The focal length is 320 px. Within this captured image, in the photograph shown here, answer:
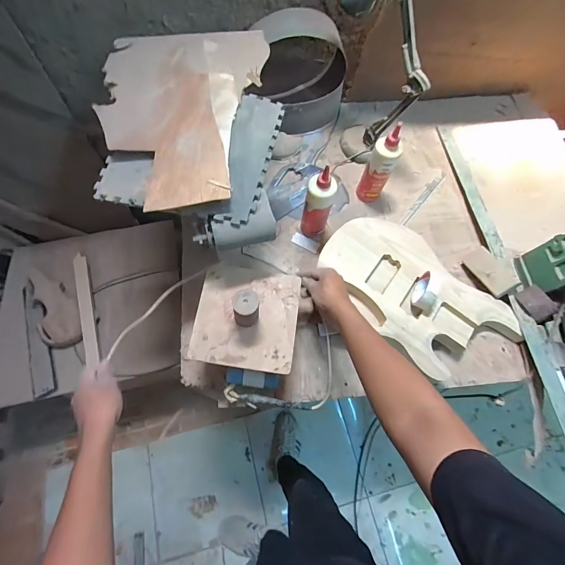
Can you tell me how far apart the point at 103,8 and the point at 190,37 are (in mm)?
234

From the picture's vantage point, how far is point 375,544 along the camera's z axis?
47.51 inches

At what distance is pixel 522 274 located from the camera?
0.839m

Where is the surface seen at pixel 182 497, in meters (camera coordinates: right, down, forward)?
(-0.383, 0.816, 1.229)

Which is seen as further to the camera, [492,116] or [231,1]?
[492,116]

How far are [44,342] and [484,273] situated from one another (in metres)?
1.324

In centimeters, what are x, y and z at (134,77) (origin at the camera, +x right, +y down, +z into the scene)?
(-31.9, -44.1, 66.5)

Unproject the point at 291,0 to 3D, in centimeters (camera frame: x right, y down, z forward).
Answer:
(2.3, -74.6, 82.6)

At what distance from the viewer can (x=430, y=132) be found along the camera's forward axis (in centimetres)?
100.0

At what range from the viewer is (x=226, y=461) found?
127.7 cm

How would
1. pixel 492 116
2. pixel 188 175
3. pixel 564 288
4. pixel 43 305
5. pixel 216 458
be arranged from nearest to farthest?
pixel 188 175 → pixel 564 288 → pixel 492 116 → pixel 43 305 → pixel 216 458

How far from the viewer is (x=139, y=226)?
4.252 ft

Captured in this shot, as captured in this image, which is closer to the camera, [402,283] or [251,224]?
[251,224]

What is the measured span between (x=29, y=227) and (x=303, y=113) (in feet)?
3.721

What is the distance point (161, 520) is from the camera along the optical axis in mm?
1199

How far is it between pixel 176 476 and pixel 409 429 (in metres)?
1.183

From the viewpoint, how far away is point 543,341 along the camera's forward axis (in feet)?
2.469

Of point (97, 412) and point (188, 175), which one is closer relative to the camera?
point (97, 412)

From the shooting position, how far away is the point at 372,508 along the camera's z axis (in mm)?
1251

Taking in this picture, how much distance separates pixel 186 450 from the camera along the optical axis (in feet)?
4.189

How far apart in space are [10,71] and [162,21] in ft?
1.383

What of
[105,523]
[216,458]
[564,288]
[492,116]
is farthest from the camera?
[216,458]

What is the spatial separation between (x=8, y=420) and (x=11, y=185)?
2.998ft
